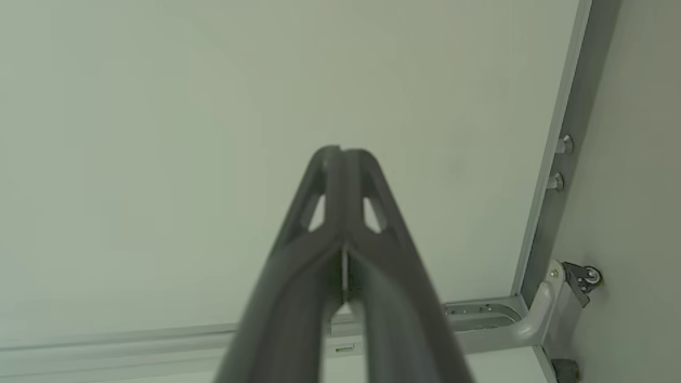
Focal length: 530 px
**Question:** Does the point at (574, 141) lie farther from the camera than the point at (234, 105)?
**Answer:** Yes

**Question:** Does the point at (616, 287) lie farther from the camera than the point at (426, 28)?
**Answer:** Yes

**Question:** What's the camera's distance to the point at (410, 95) in m?
**Answer:** 0.839

**Question:** Would the point at (361, 115) be more than 0.5 m from the camera in this shot?
**Answer:** Yes

**Question:** From the camera, how far is the point at (523, 105) in m?
**Answer:** 0.869

